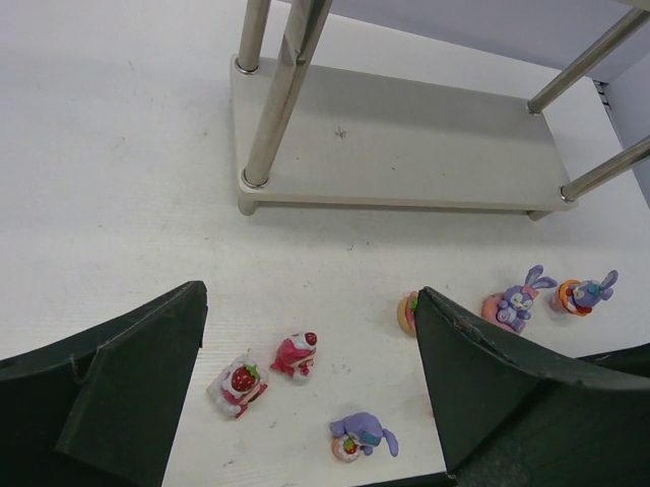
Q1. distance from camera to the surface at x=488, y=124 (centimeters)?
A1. 58.8

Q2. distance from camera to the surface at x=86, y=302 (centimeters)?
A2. 39.1

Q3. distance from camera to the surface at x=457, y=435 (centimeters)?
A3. 10.3

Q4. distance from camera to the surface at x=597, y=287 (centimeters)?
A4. 50.6

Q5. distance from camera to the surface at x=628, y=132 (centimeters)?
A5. 86.1

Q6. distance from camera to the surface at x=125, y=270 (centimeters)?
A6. 41.3

